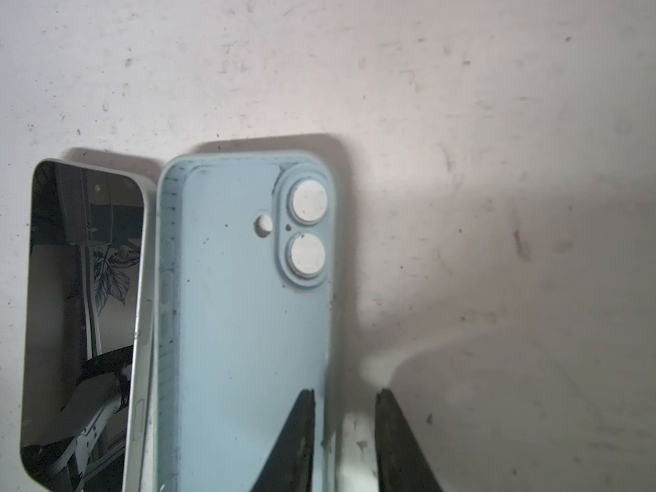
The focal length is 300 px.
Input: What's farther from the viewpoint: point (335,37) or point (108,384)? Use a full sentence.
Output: Of point (335,37) and point (108,384), the one with the larger depth is point (108,384).
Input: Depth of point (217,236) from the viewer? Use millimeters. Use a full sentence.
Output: From the viewpoint of this photo, point (217,236) is 121 mm away.
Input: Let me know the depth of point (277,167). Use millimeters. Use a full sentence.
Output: Point (277,167) lies at roughly 110 mm from the camera.
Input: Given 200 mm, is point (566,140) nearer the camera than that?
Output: yes
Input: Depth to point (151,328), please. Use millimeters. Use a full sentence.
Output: Along the camera's viewing axis, point (151,328) is 137 mm out.
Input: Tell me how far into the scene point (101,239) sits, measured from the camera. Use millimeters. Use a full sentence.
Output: From where the picture was taken, point (101,239) is about 134 mm away.
